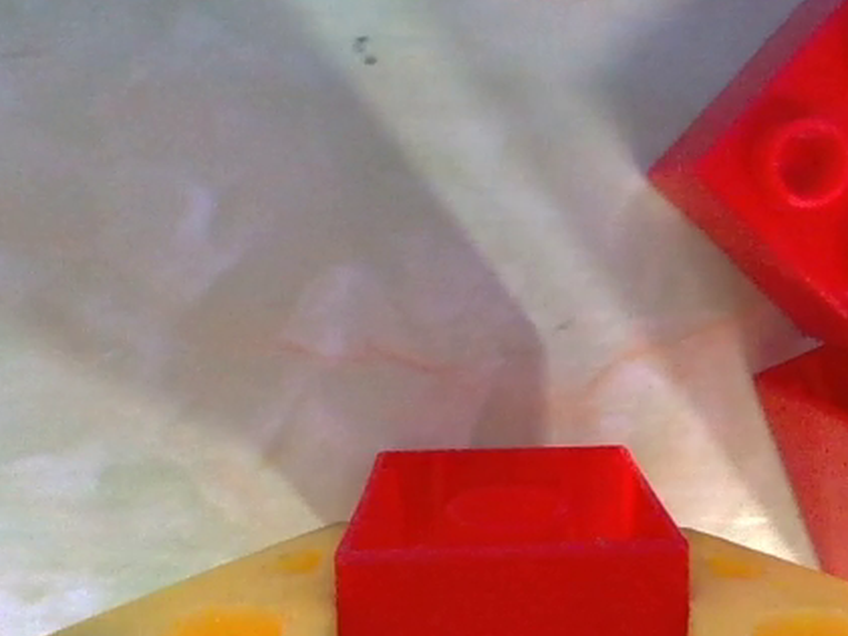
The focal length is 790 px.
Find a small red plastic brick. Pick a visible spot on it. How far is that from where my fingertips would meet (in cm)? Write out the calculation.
Where the fingertips would meet: at (512, 522), depth ≈ 9.5 cm
Small red plastic brick: at (514, 578), depth ≈ 6.7 cm
Forward = object depth − fingertip depth = 6.7 − 9.5 = -2.8 cm
Right of the fingertips ≈ 0.0 cm
Down from the fingertips ≈ -0.4 cm
Distance = √(forward² + right² + down²) = √((-2.8)² + 0.0² + (-0.4)²) = 2.8 cm
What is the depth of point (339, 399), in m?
0.100
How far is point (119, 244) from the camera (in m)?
0.096
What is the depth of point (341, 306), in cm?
9.9
